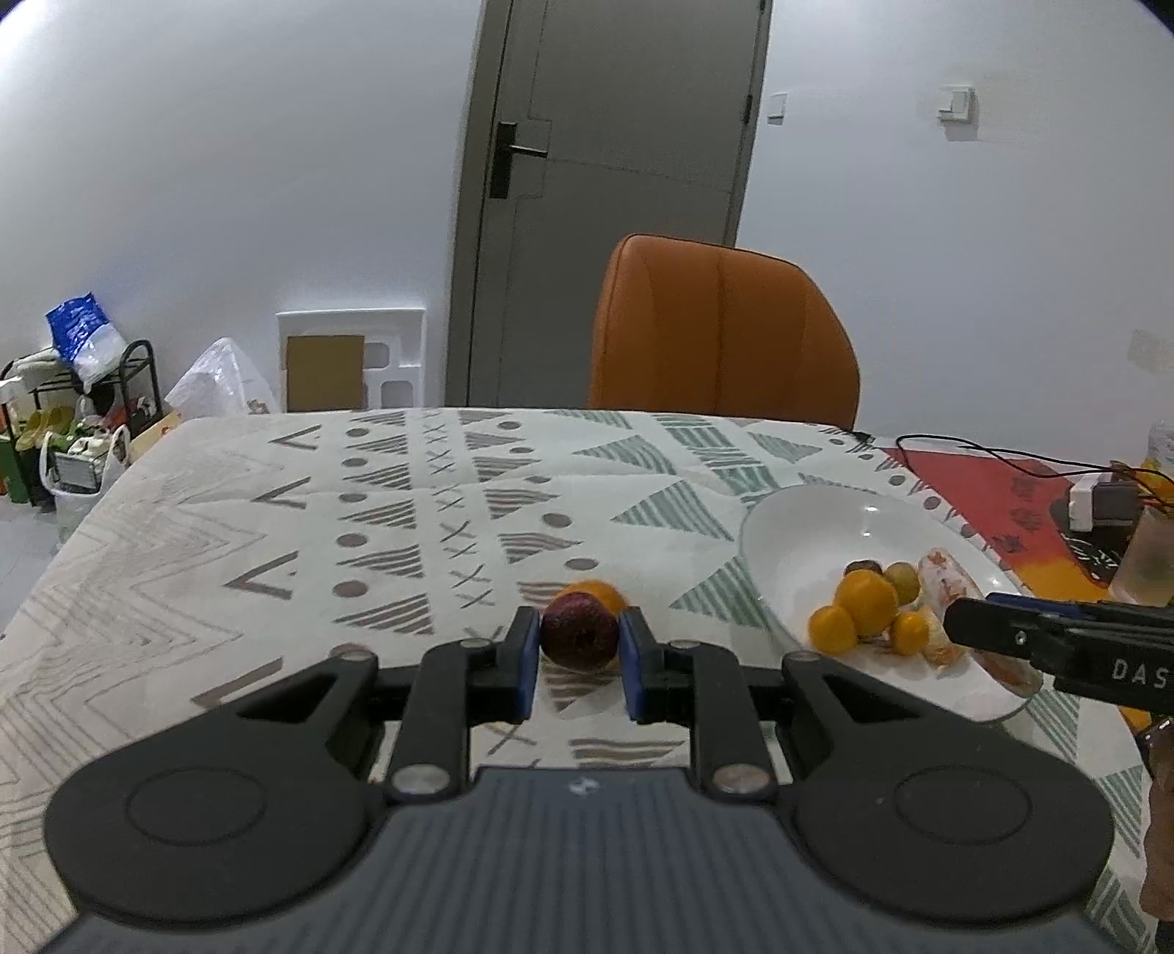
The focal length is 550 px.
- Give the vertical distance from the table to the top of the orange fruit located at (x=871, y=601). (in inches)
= 1.1
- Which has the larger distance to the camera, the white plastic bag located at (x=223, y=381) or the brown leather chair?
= white plastic bag
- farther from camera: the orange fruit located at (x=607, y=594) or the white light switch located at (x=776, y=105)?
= white light switch
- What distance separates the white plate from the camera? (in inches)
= 12.5
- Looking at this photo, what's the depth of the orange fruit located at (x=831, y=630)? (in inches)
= 9.9
